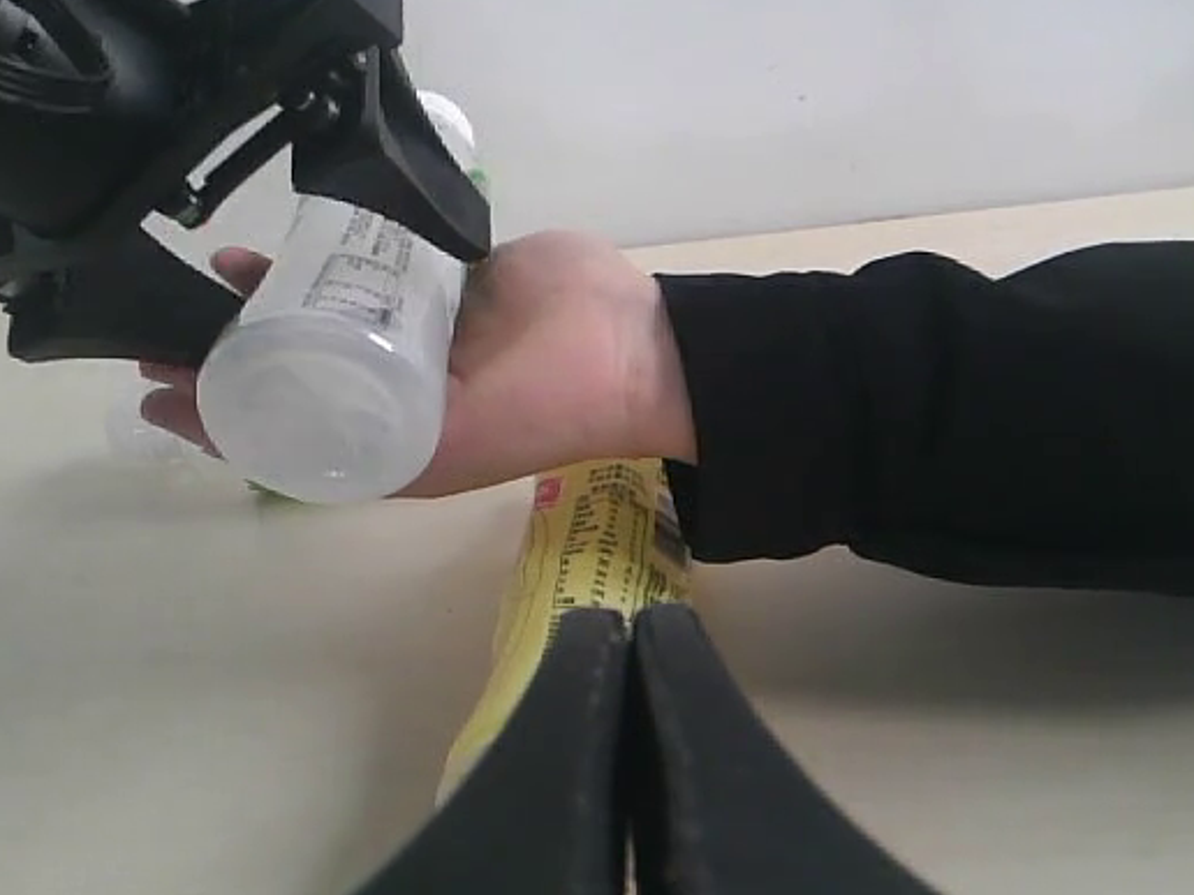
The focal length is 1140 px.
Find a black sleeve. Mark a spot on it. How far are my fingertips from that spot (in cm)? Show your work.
Where the fingertips would meet: pixel (629, 696), depth ≈ 12.0 cm
Black sleeve: pixel (1114, 417), depth ≈ 29.1 cm
Ahead = object depth - fingertip depth = 29.1 - 12.0 = 17.1 cm
Right of the fingertips ≈ 12.5 cm
Down from the fingertips ≈ -2.3 cm
Distance = sqrt(ahead^2 + right^2 + down^2) = sqrt(17.1^2 + 12.5^2 + (-2.3)^2) = 21.3 cm
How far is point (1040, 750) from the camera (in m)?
0.341
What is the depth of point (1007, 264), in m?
0.623
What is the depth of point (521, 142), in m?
0.663
